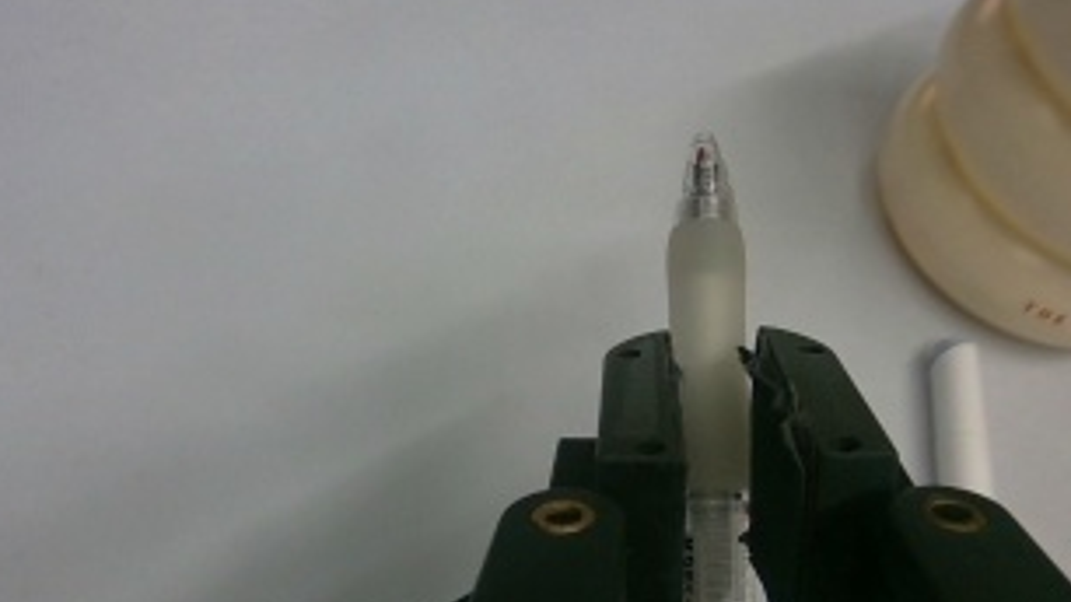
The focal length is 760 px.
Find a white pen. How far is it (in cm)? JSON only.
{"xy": [957, 414], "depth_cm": 19.9}
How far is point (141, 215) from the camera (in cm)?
18.4
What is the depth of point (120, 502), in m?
0.153
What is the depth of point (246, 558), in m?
0.153
